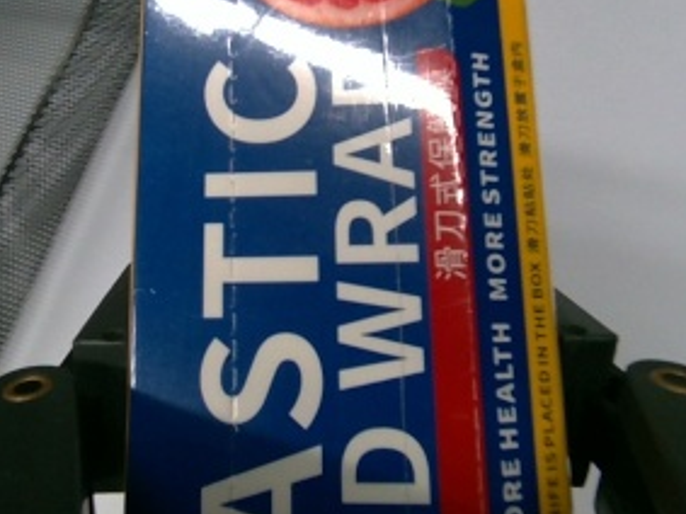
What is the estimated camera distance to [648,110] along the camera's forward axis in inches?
9.73

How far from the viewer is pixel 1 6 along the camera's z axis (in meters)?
0.310

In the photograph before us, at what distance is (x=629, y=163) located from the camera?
242 mm

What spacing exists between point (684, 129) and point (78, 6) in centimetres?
32.5

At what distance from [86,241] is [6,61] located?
0.141 metres

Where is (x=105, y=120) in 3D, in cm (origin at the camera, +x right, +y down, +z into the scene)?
(-12.1, -7.0, 25.4)

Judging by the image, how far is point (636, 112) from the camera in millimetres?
247

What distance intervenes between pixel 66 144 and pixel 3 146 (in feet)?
0.274

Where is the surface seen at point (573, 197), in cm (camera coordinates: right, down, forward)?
(9.8, -2.6, 24.1)

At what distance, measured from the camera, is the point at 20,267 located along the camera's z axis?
0.768 feet

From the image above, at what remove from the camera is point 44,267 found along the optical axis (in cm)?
25.3

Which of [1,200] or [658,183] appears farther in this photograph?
[658,183]

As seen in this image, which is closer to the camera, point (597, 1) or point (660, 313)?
point (660, 313)

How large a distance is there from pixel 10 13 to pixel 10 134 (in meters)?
0.090

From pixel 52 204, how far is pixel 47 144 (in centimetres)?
3.2

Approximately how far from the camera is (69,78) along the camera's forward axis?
21.9cm

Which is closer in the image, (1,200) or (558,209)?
(1,200)

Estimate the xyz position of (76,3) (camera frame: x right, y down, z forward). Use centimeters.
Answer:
(-16.2, -15.5, 29.9)

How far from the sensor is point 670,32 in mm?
255

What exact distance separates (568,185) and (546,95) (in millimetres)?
45

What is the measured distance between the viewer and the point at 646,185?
23.9cm
